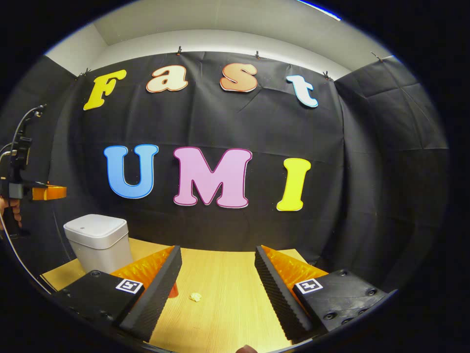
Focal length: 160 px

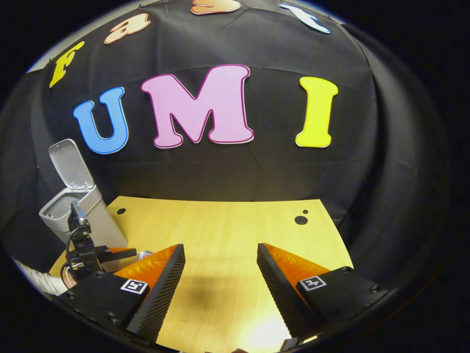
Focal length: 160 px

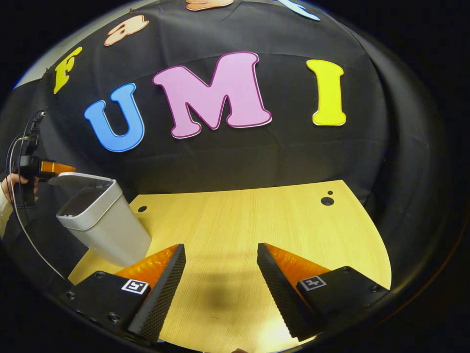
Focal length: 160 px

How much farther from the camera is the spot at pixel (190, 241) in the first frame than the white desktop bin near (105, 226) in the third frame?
47.1 centimeters
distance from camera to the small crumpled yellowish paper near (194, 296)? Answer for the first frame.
38.5 centimeters
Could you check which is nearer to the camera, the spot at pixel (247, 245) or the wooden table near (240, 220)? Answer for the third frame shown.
the spot at pixel (247, 245)
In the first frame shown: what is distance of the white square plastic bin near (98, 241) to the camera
28.2 centimeters
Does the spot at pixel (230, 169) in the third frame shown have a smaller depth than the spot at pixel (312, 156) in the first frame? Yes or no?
yes
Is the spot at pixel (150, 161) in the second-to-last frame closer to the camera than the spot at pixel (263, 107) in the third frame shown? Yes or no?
no
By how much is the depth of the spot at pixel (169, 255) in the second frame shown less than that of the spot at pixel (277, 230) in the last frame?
36.0 centimeters
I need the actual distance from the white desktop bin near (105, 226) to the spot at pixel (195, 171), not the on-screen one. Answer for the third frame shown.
42.7 centimeters
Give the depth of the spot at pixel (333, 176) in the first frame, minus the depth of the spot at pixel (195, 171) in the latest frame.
15.8 centimeters
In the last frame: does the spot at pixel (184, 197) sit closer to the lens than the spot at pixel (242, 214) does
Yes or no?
no
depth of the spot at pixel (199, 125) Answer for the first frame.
70.0 centimeters
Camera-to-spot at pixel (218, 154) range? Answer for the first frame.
71.7 centimeters
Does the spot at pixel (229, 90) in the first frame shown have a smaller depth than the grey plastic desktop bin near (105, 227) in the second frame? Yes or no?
no
